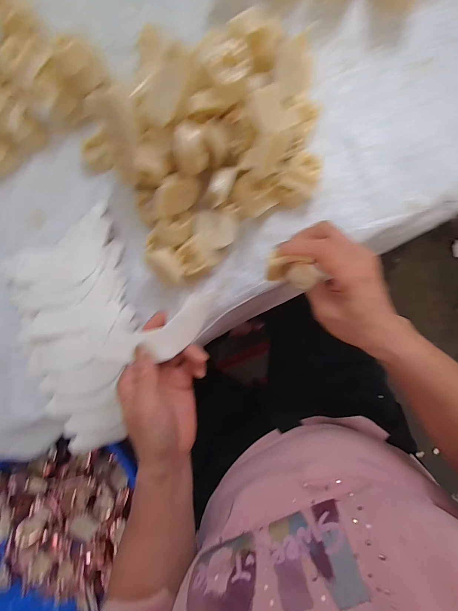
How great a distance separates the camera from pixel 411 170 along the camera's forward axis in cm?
30.7

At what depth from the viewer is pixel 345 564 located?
194mm

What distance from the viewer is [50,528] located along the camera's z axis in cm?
43.9

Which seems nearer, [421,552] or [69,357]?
[421,552]

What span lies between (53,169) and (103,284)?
6.28 inches

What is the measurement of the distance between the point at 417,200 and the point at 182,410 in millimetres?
325

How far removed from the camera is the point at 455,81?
31.0 centimetres

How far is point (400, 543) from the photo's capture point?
0.623ft

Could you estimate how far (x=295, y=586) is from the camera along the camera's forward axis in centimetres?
19.4

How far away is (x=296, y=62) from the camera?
0.289 m

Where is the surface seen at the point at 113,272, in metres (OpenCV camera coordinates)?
(-0.130, -0.037, 0.325)

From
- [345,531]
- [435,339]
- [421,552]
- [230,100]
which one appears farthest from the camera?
[435,339]

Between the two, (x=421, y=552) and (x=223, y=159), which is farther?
(x=223, y=159)

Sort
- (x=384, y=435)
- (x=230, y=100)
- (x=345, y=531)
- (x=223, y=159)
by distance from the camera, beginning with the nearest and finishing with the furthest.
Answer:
(x=345, y=531) → (x=230, y=100) → (x=223, y=159) → (x=384, y=435)

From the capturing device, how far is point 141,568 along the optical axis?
0.902ft

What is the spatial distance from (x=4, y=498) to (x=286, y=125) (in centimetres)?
65.1

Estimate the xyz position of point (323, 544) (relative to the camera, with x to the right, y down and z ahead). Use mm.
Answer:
(68, 172, 209)

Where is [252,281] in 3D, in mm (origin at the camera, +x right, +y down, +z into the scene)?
(26, -27, 321)

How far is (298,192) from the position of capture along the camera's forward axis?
30.2 centimetres

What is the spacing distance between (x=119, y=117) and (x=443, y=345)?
3.628 feet

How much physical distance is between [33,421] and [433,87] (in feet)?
1.890

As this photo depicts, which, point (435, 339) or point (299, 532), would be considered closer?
point (299, 532)

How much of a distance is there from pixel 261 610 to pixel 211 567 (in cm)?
5.2
